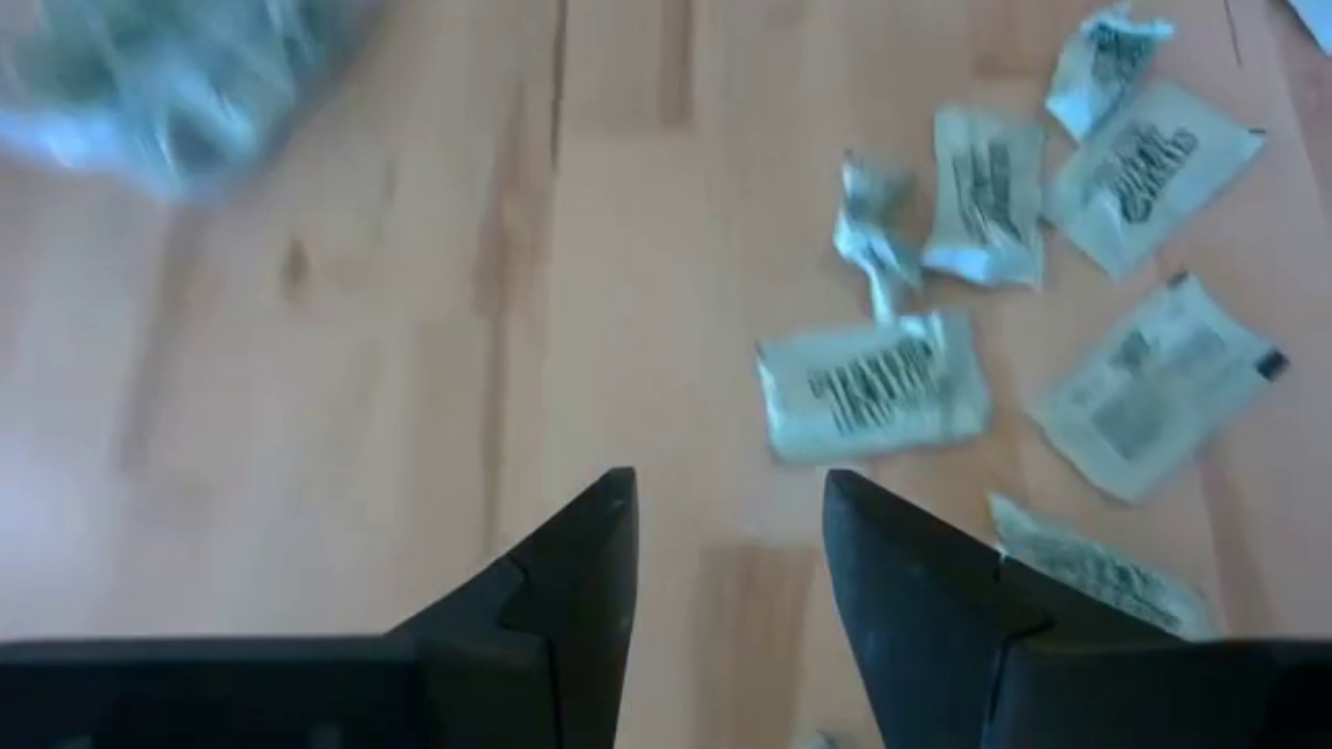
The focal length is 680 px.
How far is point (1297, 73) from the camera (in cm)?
19.8
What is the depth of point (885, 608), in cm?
8.2
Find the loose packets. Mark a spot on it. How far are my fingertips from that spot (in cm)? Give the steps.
Where the fingertips would meet: pixel (734, 499), depth ~ 11.0 cm
Loose packets: pixel (868, 390), depth ~ 18.1 cm
Ahead = object depth - fingertip depth = 18.1 - 11.0 = 7.1 cm
Right of the fingertips ~ 4.3 cm
Down from the fingertips ~ -1.7 cm
Total distance = sqrt(ahead**2 + right**2 + down**2) = sqrt(7.1**2 + 4.3**2 + (-1.7)**2) = 8.5 cm
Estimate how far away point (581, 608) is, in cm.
6.6
